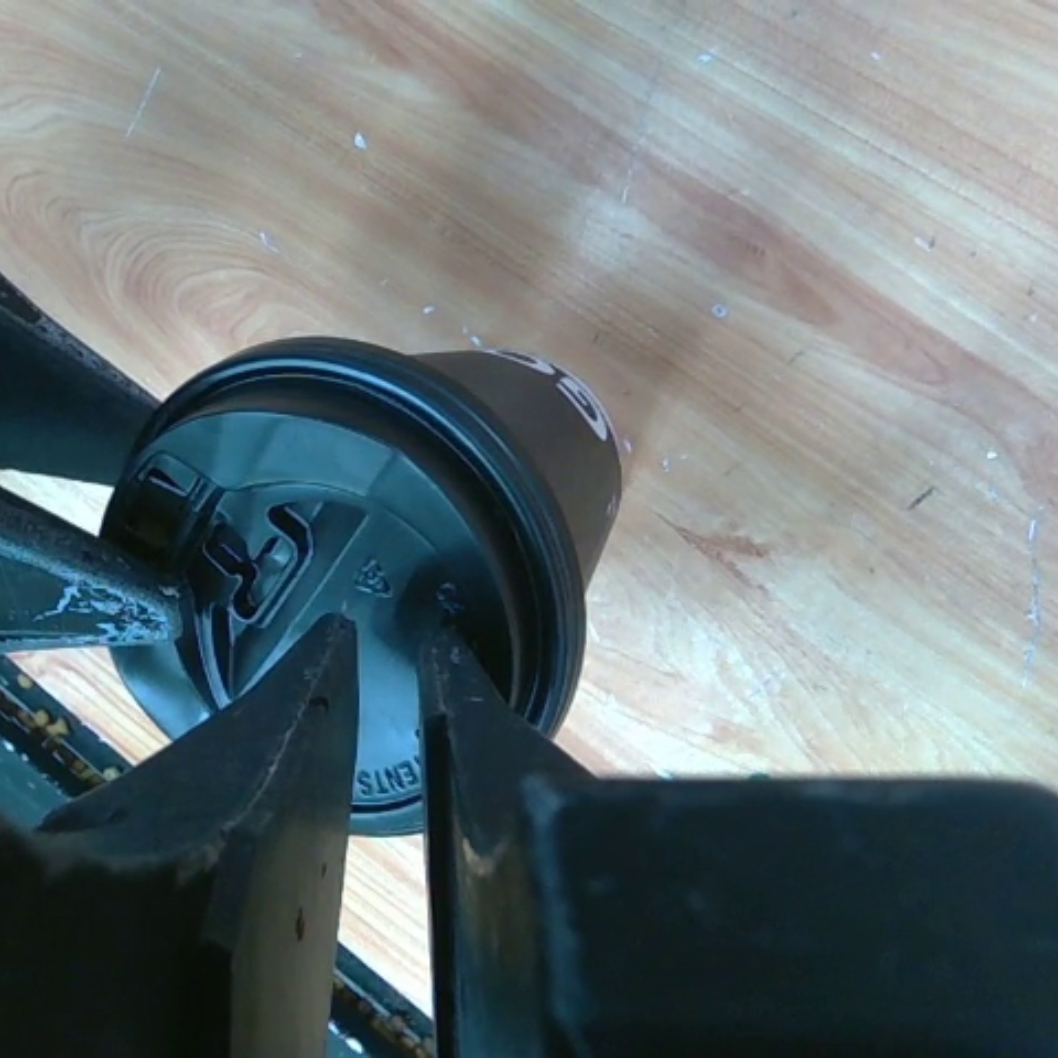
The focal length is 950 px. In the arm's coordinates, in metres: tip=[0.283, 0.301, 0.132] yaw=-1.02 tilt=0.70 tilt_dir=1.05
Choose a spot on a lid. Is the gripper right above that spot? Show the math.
Lid: pixel (382, 472)
Where the gripper would land: (393, 632)
Offset right in the picture: about 0.000 m
Offset up in the picture: about 0.027 m
Picture right, in the arm's axes = (cos(yaw), sin(yaw)) = (cos(-1.02), sin(-1.02)) = (0.523, -0.852)
Picture up, in the arm's axes = (-sin(yaw), cos(yaw)) = (0.852, 0.523)
Move = offset right * picture right + offset up * picture up = 0.000 * (0.523, -0.852) + 0.027 * (0.852, 0.523) = (0.023, 0.014) m
New position = tip + move = (0.283, 0.301) + (0.023, 0.014) = (0.306, 0.315) m
Distance to move = sqrt(0.023^2 + 0.014^2) = 0.027 m
Lined up (within 0.02 m)? 0.027 >= 0.02, so no
